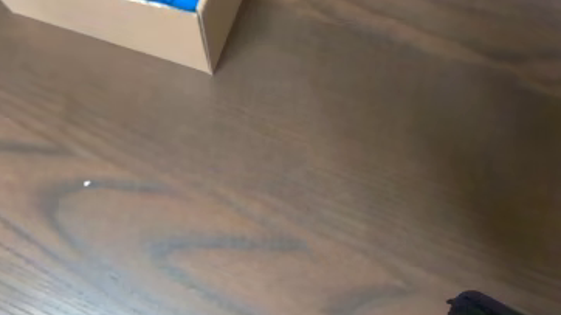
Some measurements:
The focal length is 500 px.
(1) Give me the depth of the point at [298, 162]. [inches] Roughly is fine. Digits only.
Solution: 16
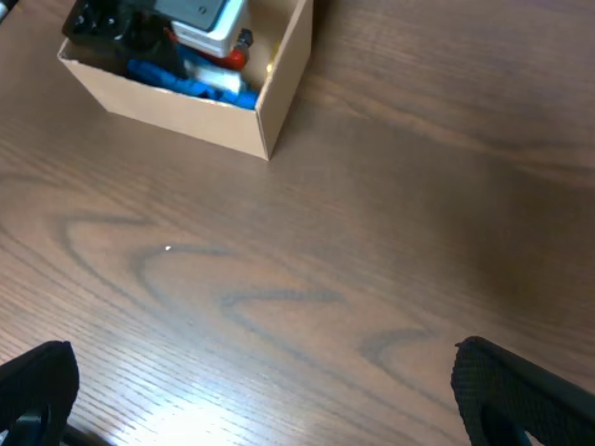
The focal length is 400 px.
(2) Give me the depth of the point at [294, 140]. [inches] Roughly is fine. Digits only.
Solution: 16
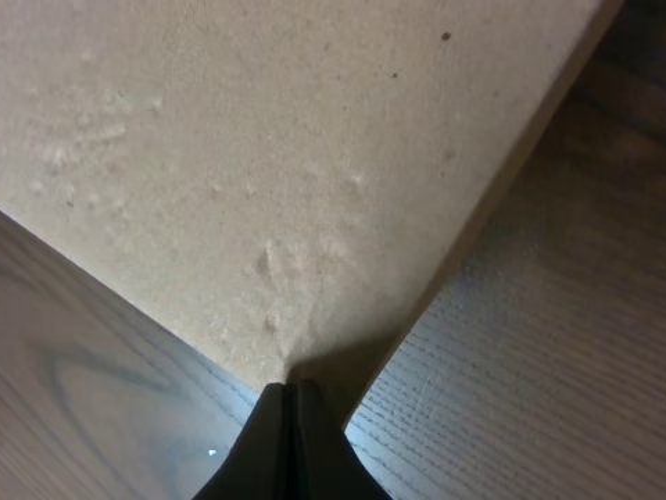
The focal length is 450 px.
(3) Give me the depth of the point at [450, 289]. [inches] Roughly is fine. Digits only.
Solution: 7
